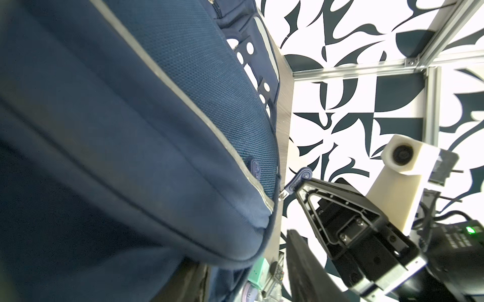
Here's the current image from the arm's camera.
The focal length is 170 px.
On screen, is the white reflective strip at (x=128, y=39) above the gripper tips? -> yes
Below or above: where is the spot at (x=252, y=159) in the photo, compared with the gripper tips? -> above
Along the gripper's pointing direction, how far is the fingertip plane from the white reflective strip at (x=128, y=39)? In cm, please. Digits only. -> 1.0
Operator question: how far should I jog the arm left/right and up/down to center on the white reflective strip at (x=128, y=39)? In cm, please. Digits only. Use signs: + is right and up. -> -4.2, 9.2
